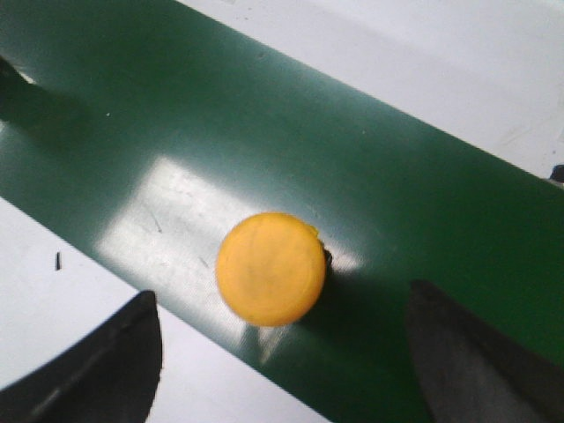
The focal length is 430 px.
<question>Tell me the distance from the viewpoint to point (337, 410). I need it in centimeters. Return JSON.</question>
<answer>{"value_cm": 20.1}</answer>
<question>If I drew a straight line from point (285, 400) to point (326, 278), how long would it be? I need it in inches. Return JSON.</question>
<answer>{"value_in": 4.2}</answer>
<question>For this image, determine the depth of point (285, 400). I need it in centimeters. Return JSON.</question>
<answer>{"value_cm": 27.2}</answer>
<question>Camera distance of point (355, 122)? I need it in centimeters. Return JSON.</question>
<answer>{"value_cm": 22.7}</answer>
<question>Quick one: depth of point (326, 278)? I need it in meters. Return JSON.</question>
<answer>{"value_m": 0.214}</answer>
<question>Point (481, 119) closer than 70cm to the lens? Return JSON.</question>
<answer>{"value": true}</answer>
